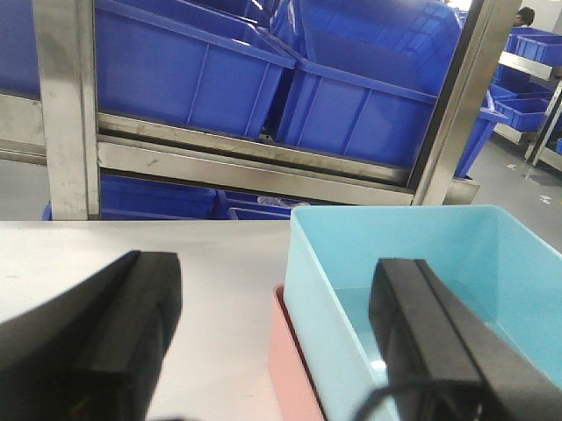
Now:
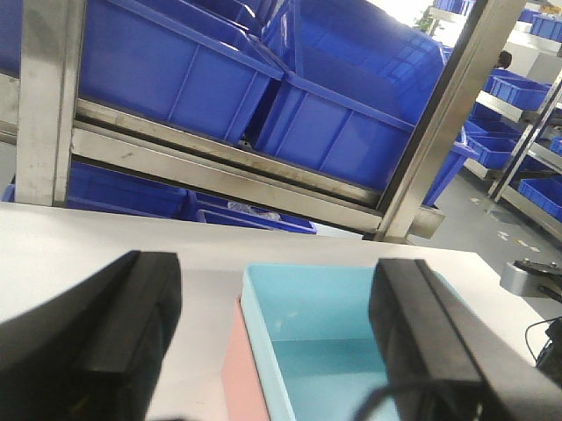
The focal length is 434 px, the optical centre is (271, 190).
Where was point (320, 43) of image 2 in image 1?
[331, 25]
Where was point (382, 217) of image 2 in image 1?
[413, 194]
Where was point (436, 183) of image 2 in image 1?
[467, 153]
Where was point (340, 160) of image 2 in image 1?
[364, 142]
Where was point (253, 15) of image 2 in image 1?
[260, 7]
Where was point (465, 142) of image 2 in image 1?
[493, 107]
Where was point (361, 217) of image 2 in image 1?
[391, 197]
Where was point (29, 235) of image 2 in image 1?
[69, 250]
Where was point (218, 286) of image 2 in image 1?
[254, 280]
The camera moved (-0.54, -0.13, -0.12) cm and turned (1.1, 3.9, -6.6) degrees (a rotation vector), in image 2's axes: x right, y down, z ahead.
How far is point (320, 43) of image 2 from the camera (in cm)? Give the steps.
Match in image 1: (331, 25)
Lens distortion: small
With the camera's turn undone = (331, 25) rotated by (-1.1, -3.9, 6.6) degrees = (319, 42)
Parallax in x = 319 - 320 = -1 px, too small to triangulate
Estimated depth: about 107.5 cm
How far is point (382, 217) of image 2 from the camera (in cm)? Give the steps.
Match in image 1: (413, 194)
Lens distortion: small
With the camera's turn undone = (413, 194) rotated by (-1.1, -3.9, 6.6) degrees = (379, 216)
Parallax in x = 379 - 382 = -3 px, too small to triangulate
Estimated depth: about 88.8 cm
